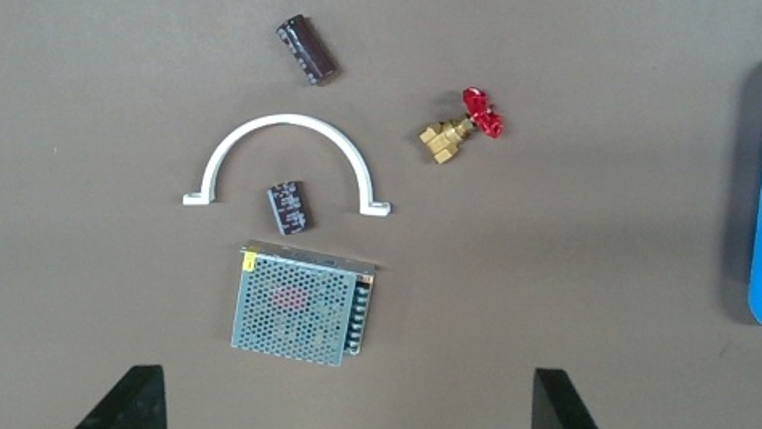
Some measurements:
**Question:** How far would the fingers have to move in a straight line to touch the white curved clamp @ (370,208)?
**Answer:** 43.3 cm

